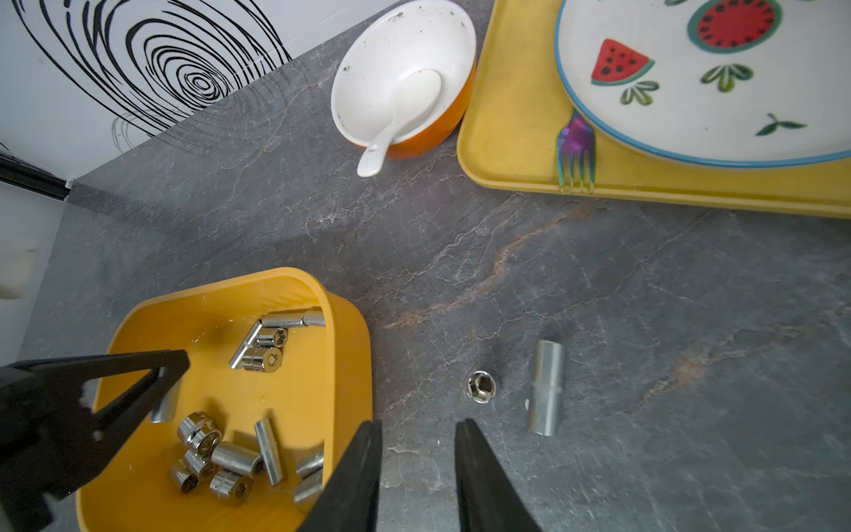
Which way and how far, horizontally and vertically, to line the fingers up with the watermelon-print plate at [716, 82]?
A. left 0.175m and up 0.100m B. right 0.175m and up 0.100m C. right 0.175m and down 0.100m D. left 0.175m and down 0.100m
B
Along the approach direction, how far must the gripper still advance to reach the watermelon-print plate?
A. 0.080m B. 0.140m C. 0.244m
B
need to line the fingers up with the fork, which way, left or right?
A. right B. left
A
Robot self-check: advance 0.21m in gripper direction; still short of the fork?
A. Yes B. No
B
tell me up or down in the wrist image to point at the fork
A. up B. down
A
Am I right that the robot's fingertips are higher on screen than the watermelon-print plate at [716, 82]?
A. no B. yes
A
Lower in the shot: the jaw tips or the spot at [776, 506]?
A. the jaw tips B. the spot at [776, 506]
B
